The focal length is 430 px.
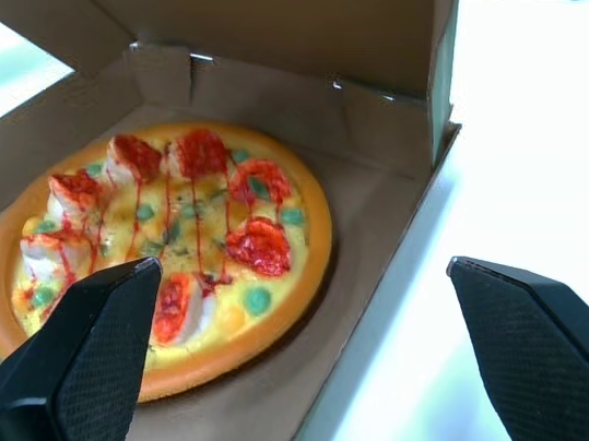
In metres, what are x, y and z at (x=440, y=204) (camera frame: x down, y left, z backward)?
(-0.008, -0.078, -0.232)

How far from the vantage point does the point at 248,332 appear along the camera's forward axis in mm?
166

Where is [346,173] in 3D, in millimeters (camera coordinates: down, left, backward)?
(-27, -30, -251)

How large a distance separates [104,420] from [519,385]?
7.1 cm

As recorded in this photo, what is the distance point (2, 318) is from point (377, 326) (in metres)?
0.163

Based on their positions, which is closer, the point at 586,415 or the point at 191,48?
the point at 586,415

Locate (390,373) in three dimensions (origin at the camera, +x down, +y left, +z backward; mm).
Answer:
(63, -40, -177)

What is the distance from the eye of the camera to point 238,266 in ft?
0.602

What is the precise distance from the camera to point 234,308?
0.563ft

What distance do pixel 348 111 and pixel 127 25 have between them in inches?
5.75

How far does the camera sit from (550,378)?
6.9 cm

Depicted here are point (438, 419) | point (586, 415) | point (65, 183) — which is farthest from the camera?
point (65, 183)

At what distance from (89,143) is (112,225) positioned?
0.369ft

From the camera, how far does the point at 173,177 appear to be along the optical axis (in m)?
0.224

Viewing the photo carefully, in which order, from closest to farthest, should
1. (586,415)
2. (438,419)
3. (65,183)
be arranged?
(586,415) → (438,419) → (65,183)

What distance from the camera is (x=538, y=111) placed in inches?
11.04

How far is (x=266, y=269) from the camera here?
18.1 centimetres

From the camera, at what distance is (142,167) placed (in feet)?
0.738

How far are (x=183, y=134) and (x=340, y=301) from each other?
13.4 cm

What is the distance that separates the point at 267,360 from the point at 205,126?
0.144 meters

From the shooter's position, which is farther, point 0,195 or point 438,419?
point 0,195

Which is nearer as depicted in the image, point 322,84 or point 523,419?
point 523,419

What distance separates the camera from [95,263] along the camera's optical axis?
19.2 cm
